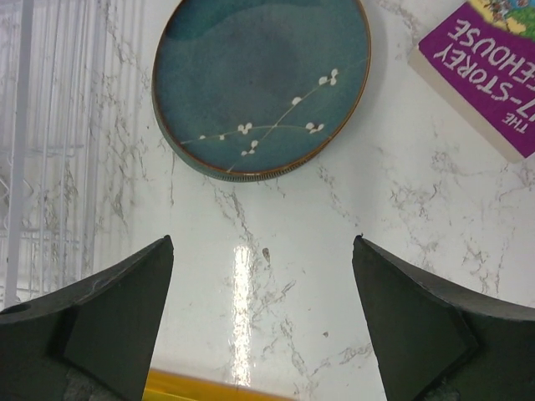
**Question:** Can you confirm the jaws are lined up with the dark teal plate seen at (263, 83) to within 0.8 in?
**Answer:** nope

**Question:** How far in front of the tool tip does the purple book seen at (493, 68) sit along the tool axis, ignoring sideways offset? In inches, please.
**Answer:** 6.8 in

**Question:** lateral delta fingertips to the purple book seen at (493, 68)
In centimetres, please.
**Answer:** right by 18.9 cm

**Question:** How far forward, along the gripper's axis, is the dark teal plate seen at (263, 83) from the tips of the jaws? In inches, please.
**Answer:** 8.9 in

